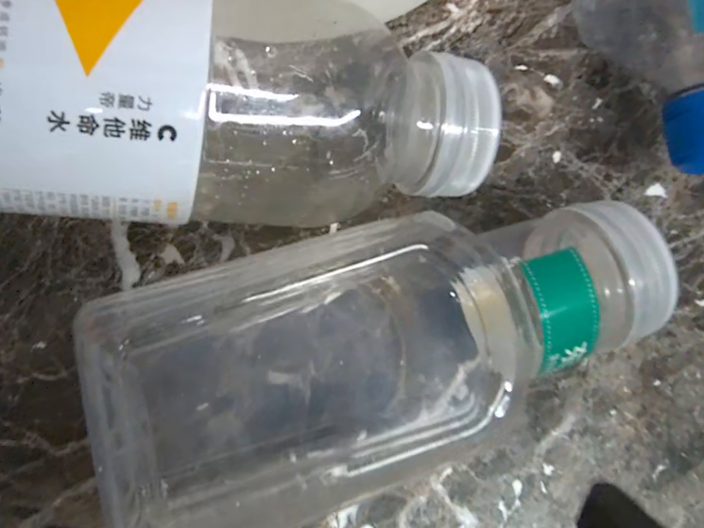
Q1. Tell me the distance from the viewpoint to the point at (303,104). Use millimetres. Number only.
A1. 155

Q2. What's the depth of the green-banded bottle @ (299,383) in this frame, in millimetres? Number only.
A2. 148

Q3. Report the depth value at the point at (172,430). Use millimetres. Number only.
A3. 138

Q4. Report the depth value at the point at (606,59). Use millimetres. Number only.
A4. 257

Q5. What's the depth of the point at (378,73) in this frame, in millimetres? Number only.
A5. 165

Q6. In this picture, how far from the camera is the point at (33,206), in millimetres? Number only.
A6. 150

